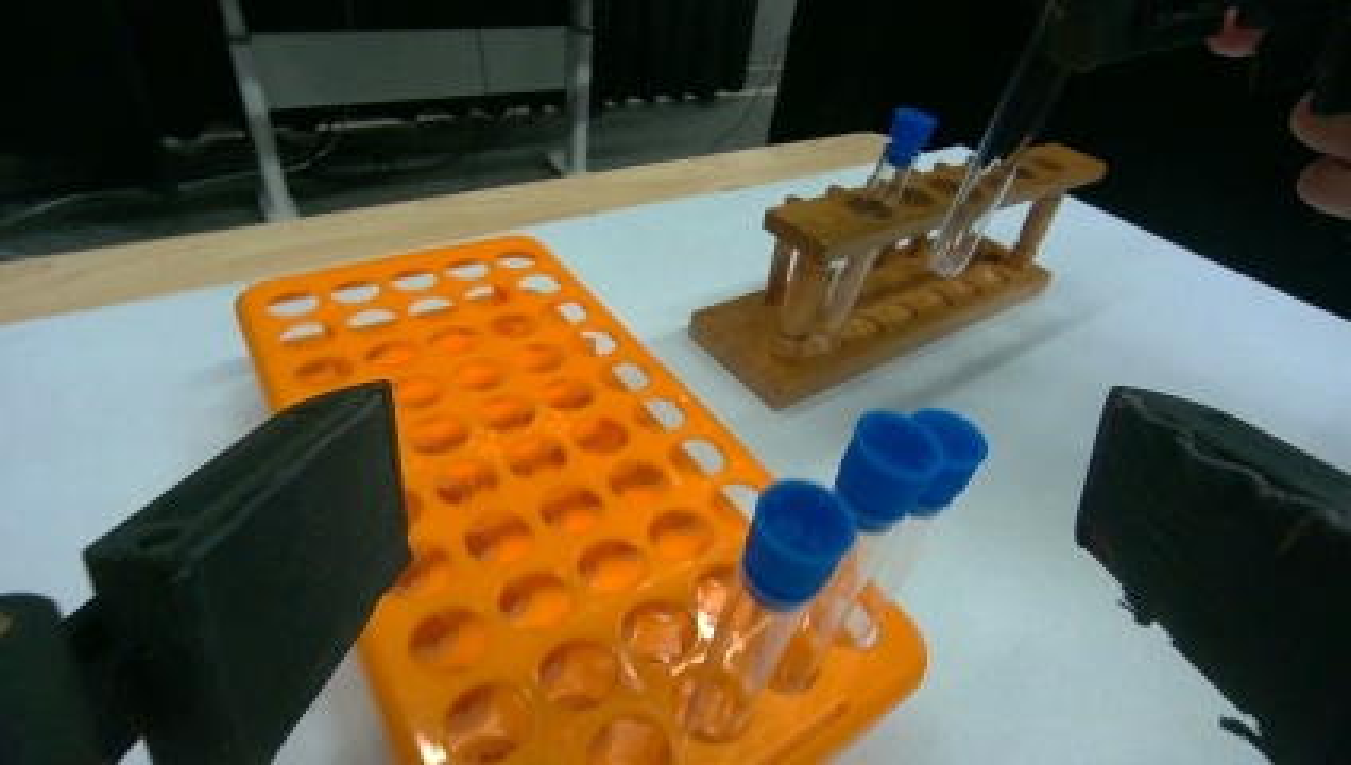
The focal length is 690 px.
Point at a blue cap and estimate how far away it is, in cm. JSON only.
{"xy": [801, 537], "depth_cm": 11.0}
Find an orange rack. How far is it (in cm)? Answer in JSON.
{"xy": [584, 486], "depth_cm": 20.5}
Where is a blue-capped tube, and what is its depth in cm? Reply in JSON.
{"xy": [893, 457], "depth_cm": 12.2}
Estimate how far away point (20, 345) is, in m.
0.29
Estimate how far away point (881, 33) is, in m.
1.33
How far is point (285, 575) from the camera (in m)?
0.06
